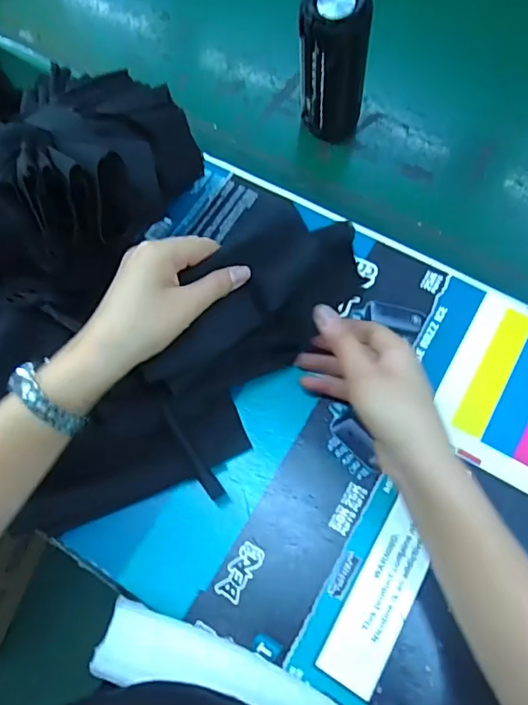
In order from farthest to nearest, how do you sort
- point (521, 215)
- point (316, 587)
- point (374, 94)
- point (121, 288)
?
point (374, 94) → point (521, 215) → point (316, 587) → point (121, 288)

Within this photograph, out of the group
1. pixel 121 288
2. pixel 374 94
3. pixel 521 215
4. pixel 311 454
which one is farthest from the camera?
pixel 374 94

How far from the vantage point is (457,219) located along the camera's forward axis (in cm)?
51.9

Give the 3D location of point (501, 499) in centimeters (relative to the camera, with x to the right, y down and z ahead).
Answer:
(18.7, 11.5, 40.9)

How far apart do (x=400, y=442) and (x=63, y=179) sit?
0.955ft

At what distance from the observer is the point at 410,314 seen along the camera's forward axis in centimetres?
46.7

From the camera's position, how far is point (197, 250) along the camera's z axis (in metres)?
0.379

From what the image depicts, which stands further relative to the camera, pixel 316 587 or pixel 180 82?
pixel 180 82

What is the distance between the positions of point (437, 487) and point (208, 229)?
0.318 m

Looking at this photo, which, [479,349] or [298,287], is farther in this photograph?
[479,349]

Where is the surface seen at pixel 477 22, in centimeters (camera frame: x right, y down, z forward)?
(24.8, -38.4, 59.6)

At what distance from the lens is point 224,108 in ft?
1.885

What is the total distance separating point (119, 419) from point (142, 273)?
0.112 m

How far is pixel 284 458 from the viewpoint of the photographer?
42.8 cm

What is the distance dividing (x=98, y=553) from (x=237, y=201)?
342 millimetres

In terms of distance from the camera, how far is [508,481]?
16.12 inches

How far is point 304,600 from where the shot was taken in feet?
1.267

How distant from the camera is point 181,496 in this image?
42.7cm

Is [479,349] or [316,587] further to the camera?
[479,349]

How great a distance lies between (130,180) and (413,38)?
413 mm

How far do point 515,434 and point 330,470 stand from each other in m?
0.155

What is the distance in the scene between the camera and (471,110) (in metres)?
0.558

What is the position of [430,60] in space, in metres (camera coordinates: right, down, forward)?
(0.189, -0.332, 0.581)
